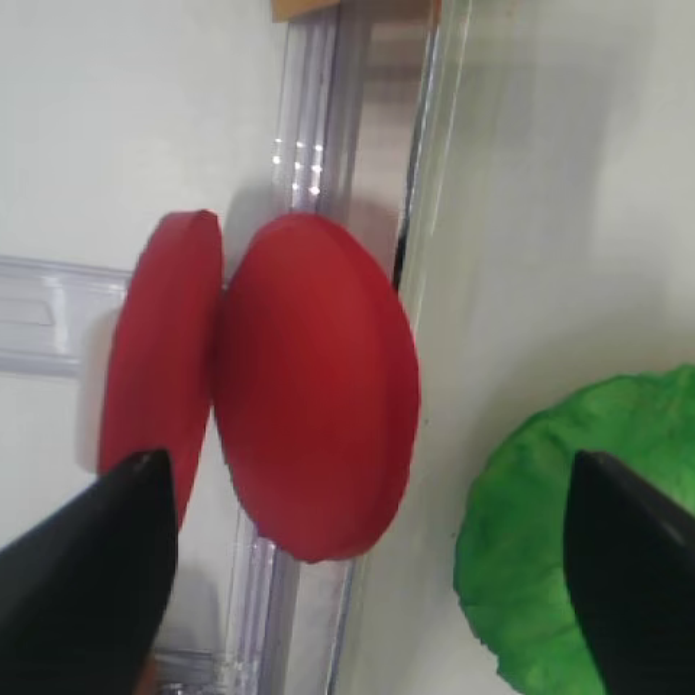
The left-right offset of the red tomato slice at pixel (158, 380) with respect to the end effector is 3.9 centimeters to the left.
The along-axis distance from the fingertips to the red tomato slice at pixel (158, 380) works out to 1.6 centimeters.
